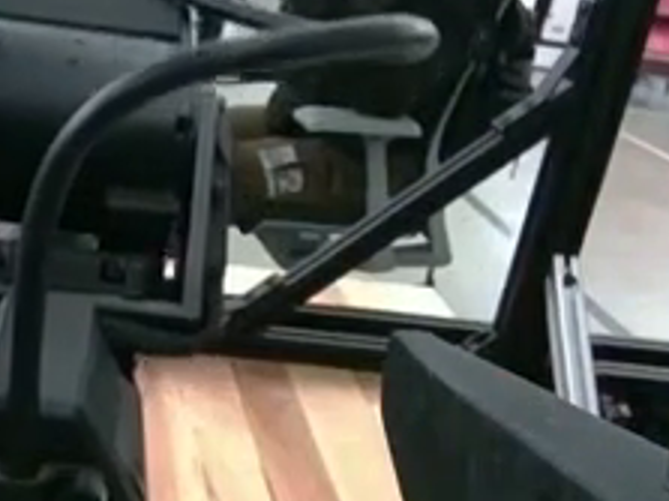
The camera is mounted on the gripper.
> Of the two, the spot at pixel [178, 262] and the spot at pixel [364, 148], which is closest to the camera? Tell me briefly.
Closer: the spot at pixel [178, 262]
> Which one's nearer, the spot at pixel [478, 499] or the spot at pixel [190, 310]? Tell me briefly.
It's the spot at pixel [478, 499].
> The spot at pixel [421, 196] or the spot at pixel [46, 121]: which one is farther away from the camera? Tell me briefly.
It's the spot at pixel [421, 196].
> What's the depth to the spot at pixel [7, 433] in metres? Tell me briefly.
About 0.185 meters from the camera.
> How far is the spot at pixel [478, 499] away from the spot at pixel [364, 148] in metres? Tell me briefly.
Somewhere around 2.028 meters.
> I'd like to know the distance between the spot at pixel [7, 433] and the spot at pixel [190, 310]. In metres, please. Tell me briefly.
About 0.068 meters apart.
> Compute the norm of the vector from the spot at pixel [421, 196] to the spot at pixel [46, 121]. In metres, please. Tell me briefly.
Straight line: 0.522 meters.
